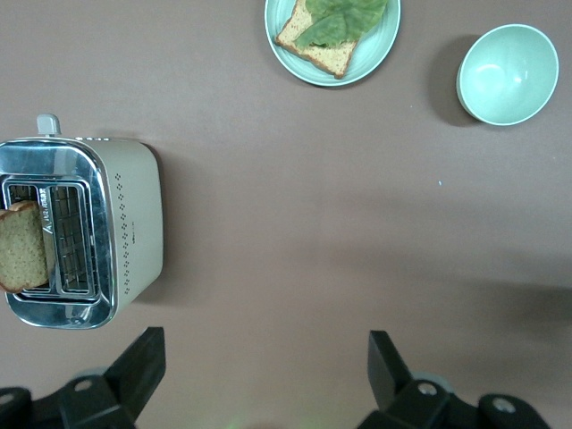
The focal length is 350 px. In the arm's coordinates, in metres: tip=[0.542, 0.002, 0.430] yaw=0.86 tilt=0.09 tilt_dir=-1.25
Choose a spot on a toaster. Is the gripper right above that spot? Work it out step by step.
Toaster: at (85, 232)
Spot straight below the gripper: (294, 212)
Offset right in the picture ≈ -0.262 m
Offset up in the picture ≈ 0.004 m
Picture right, in the arm's axes = (cos(yaw), sin(yaw)) = (cos(0.86), sin(0.86)) = (0.652, 0.758)
Picture up, in the arm's axes = (-sin(yaw), cos(yaw)) = (-0.758, 0.652)
Move = offset right × picture right + offset up × picture up = -0.262 × (0.652, 0.758) + 0.004 × (-0.758, 0.652) = (-0.174, -0.196) m
Target = tip + move = (0.542, 0.002) + (-0.174, -0.196) = (0.368, -0.194) m
Length of the move = √((-0.174)² + (-0.196)²) = 0.262 m
Lined up (within 0.02 m)? 0.262 ≥ 0.02, so no
